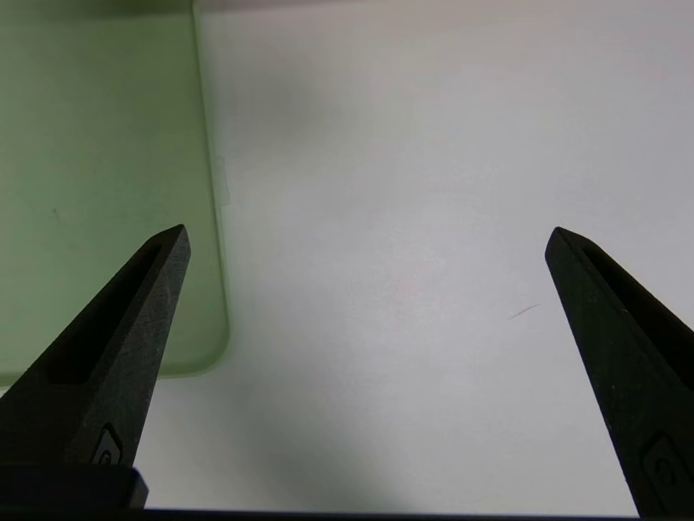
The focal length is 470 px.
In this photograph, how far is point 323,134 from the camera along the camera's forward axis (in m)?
0.301

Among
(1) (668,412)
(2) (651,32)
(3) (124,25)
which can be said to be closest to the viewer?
(1) (668,412)

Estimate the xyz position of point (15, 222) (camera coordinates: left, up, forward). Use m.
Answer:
(0.217, 0.025, 0.294)

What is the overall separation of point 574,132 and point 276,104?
19.5cm

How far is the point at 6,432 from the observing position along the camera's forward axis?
0.203 ft

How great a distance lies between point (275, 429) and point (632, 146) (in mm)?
312

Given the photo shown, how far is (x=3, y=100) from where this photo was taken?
28.0cm

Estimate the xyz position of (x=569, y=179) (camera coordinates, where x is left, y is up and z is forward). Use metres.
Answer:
(-0.147, 0.054, 0.319)

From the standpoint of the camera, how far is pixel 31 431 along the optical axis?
0.205ft

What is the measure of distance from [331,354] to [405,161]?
14.0cm

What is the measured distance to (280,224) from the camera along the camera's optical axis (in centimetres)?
30.9

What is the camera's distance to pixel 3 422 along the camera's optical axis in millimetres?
63

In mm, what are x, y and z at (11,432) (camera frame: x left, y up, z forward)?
(46, -24, 62)

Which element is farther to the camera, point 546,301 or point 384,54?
point 546,301

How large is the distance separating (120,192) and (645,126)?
0.346m

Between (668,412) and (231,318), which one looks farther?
(231,318)

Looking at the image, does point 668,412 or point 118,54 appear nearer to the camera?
point 668,412

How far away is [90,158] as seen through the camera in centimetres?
29.1

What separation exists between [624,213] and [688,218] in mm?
45

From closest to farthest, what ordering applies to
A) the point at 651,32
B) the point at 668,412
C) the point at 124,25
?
the point at 668,412
the point at 124,25
the point at 651,32

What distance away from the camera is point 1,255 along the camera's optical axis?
297 mm

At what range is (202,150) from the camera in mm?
296

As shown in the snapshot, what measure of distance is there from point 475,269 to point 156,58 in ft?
0.808
